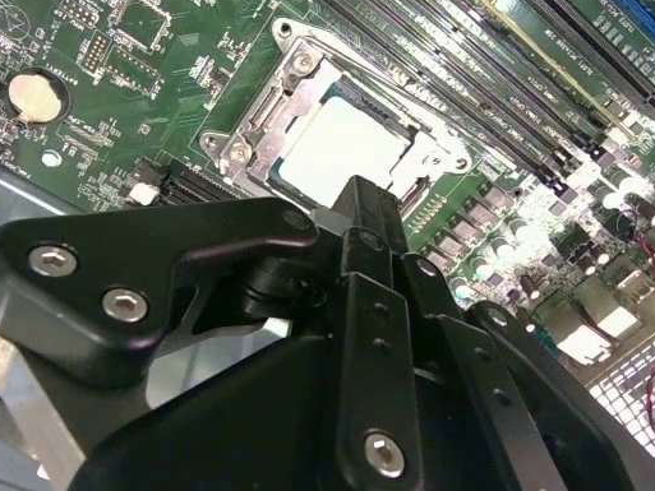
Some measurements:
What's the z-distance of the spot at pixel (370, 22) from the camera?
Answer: 19 cm
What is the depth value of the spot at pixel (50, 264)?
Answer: 7 cm
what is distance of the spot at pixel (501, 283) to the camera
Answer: 26 cm
